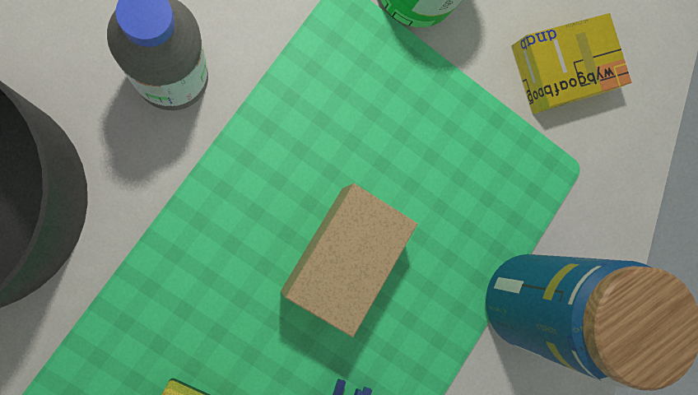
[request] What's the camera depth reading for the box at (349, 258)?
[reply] 39.7 centimetres from the camera.
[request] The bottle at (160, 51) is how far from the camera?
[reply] 33.1 centimetres from the camera.
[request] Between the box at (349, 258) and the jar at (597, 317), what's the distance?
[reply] Best guess: 16.4 centimetres.
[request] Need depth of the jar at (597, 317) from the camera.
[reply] 32.4 centimetres or so.
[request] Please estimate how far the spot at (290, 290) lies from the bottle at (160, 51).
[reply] About 17.7 centimetres apart.
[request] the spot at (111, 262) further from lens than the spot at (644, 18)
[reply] No.
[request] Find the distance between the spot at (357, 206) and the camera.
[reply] The depth is 40.1 centimetres.
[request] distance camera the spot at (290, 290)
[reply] Depth: 38.8 centimetres.
